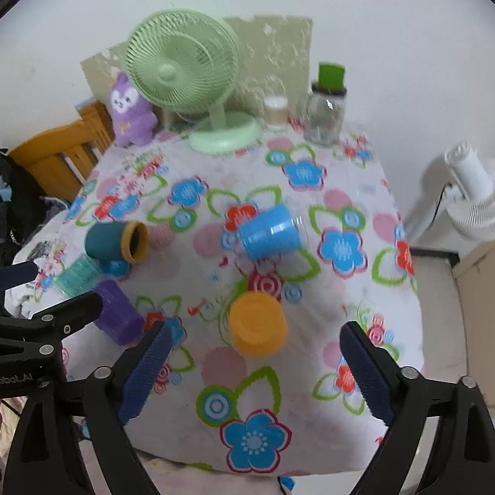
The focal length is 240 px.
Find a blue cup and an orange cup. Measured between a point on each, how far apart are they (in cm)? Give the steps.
Blue cup: at (270, 236), depth ≈ 29.8 cm
Orange cup: at (257, 324), depth ≈ 21.9 cm
Gap in the image plane ≈ 9.3 cm
Depth gap = 29.8 - 21.9 = 7.9 cm
Distance = sqrt(gap in the image plane^2 + depth gap^2) = sqrt(9.3^2 + 7.9^2) = 12.2 cm
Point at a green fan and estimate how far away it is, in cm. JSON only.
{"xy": [184, 72], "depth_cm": 26.5}
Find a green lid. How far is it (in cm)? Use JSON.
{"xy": [331, 76], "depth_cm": 32.1}
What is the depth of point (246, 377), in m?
0.267
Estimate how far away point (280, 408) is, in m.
0.246
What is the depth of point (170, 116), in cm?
54.4
